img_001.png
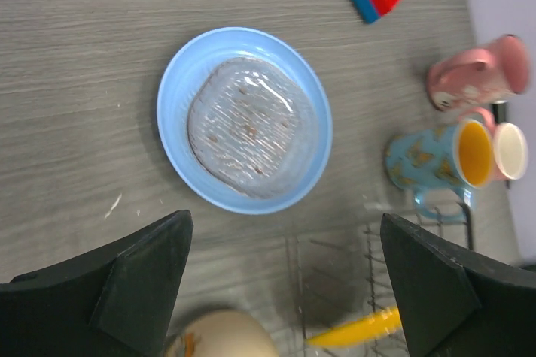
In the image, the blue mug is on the right.
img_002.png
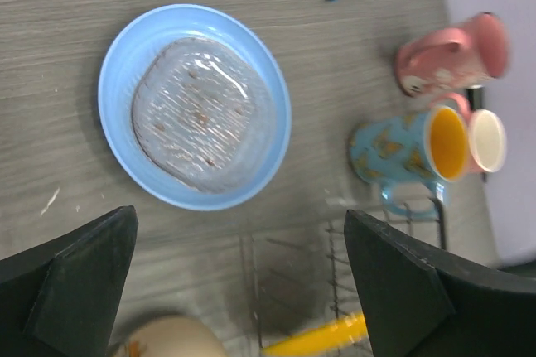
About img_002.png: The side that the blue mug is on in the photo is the right.
